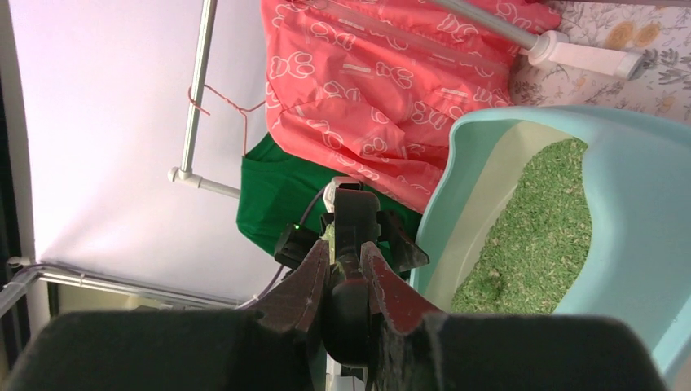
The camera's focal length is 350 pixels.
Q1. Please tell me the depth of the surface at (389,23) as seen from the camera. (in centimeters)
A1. Depth: 54.0 cm.

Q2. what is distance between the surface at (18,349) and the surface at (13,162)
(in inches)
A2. Just about 75.3 in.

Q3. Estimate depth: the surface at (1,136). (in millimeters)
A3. Somewhere near 2024 mm.

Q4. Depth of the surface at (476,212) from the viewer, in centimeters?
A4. The surface at (476,212) sits about 54.9 cm away.

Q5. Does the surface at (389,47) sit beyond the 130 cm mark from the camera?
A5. Nope.

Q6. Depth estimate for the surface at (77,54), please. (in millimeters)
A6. I'd say 699 mm.

